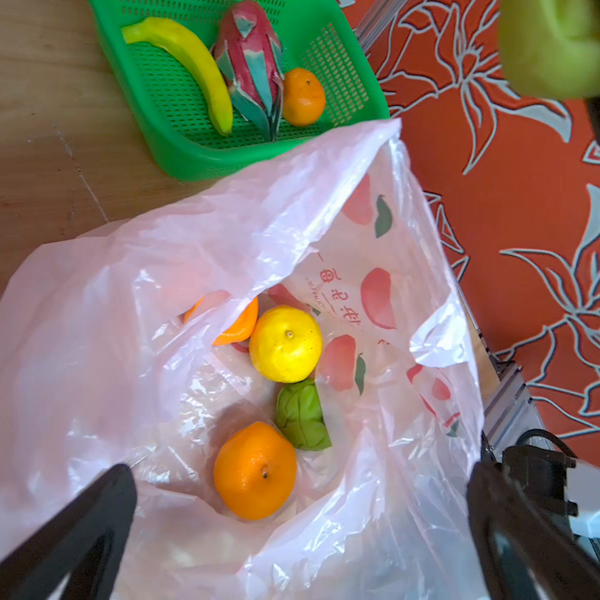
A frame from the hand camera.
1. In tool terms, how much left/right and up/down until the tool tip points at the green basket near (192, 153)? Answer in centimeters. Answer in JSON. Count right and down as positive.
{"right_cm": -9.2, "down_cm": -5.5}
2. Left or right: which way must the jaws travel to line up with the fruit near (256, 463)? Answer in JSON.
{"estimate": "left"}
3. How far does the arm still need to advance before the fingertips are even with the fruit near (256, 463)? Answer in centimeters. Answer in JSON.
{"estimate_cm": 13.9}
